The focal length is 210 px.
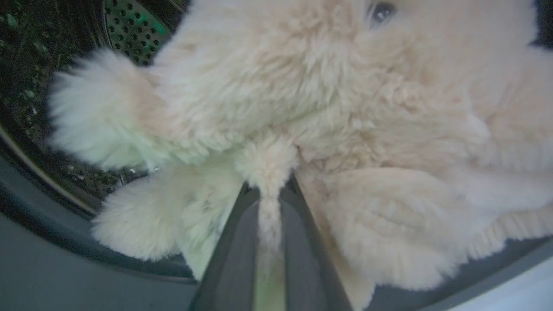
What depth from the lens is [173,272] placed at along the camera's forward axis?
175 millimetres

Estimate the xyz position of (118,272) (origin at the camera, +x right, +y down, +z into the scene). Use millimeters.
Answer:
(-110, 87, 146)

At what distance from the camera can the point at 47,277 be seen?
11.1cm

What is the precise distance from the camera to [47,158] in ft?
0.456

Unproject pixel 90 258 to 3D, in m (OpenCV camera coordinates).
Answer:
(-0.124, 0.073, 0.138)

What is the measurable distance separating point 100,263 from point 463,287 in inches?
9.38

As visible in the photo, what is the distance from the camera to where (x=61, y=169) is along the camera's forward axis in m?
0.147

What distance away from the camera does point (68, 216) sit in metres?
0.139

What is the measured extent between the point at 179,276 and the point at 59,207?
10.1 centimetres

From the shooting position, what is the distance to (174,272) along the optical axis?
0.575 ft

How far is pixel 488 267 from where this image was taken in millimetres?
117

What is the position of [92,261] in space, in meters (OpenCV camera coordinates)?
(-0.122, 0.075, 0.138)

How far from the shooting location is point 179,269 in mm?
180

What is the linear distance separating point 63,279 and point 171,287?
0.070 metres

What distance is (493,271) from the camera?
11.4cm
